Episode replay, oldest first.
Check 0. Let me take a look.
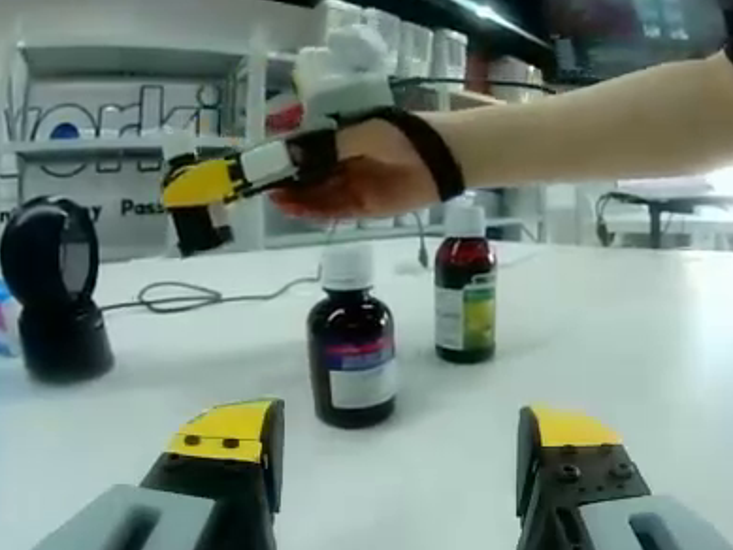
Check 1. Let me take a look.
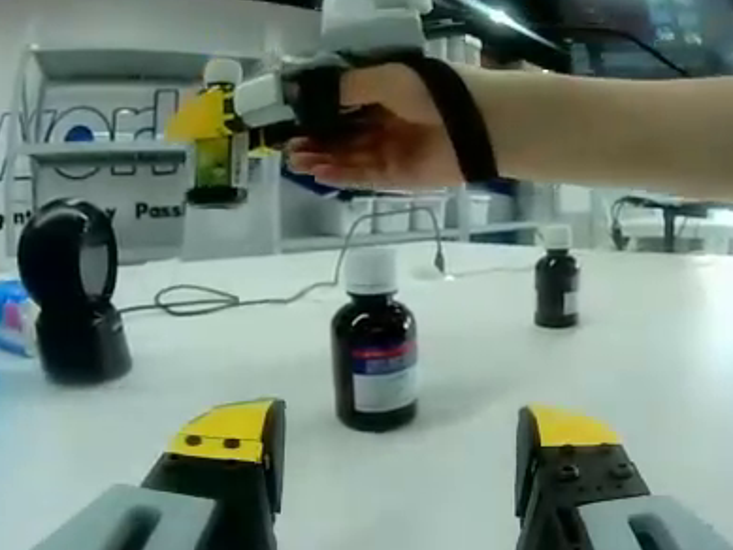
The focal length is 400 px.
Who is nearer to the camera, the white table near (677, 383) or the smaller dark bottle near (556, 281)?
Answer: white table
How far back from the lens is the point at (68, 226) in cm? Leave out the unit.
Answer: 24.6
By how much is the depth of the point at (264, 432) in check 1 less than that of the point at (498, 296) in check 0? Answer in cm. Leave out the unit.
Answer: 38.8
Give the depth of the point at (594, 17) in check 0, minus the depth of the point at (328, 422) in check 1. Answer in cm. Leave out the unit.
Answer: 53.8
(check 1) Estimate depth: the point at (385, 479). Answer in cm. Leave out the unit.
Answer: 18.1
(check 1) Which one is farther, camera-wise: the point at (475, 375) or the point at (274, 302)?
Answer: point at (274, 302)
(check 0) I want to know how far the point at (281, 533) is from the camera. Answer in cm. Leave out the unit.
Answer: 12.7
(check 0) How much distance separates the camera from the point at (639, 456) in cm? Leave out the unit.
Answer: 14.4
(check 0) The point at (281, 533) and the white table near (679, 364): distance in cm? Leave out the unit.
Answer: 28.6
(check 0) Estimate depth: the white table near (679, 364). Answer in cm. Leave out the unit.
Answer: 22.6
